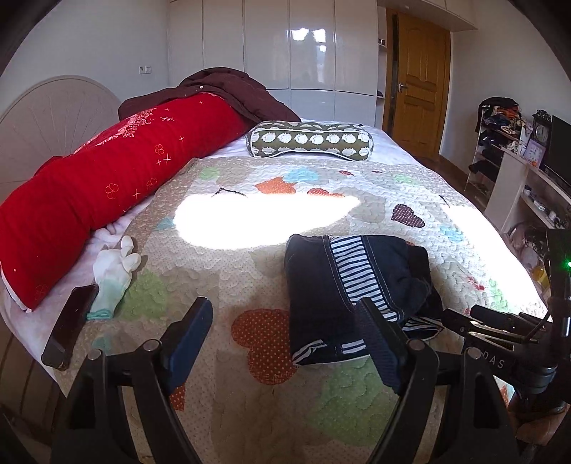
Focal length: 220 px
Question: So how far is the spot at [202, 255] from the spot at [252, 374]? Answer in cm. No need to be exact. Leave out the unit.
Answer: 19

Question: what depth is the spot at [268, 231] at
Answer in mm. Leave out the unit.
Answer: 364

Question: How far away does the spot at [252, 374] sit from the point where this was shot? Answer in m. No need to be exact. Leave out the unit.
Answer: 0.18

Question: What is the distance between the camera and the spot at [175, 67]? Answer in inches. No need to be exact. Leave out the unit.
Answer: 60

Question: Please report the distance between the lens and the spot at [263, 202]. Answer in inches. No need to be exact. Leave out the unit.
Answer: 17

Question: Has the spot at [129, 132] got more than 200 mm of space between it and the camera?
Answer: Yes.

